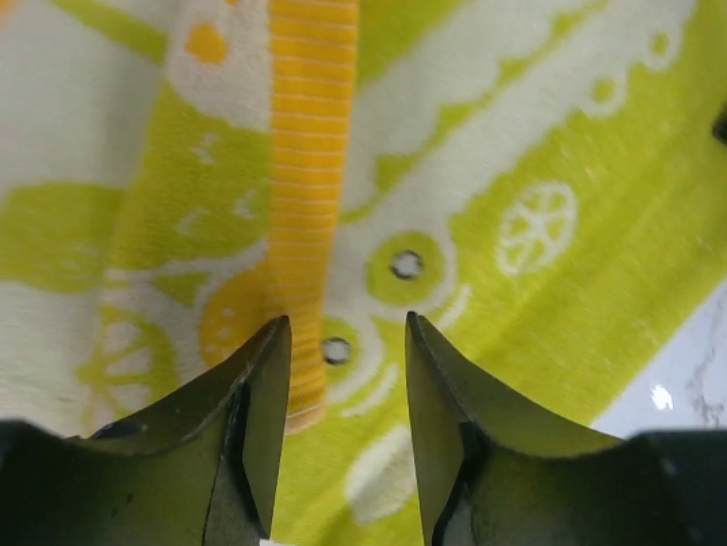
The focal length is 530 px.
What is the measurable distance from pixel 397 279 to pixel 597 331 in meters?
0.084

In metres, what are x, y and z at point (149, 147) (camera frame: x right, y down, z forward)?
(-0.053, -0.031, 0.128)

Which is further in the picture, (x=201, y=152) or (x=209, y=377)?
(x=201, y=152)

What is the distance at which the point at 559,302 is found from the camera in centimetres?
18.9

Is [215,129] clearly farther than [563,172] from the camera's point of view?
No

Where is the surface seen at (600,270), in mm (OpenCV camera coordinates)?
(84, -1, 189)

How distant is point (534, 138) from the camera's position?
16.5 cm

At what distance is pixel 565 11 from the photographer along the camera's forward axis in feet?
0.511

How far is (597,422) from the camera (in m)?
0.236

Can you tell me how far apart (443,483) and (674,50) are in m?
0.157

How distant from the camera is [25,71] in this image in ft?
0.388

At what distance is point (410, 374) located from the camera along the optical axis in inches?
5.55

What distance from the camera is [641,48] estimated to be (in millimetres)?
167

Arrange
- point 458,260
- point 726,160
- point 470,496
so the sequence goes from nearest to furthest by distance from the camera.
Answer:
1. point 470,496
2. point 458,260
3. point 726,160

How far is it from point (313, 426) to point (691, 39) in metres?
0.175

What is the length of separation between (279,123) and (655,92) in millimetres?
125

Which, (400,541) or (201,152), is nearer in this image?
(201,152)

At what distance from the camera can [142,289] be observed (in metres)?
0.141

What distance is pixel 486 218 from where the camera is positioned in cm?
16.8

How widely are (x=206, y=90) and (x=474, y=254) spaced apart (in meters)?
0.094

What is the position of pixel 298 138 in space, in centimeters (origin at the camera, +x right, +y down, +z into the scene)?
(-1.7, -3.4, 13.5)

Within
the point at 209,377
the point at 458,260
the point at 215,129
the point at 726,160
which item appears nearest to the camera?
the point at 209,377
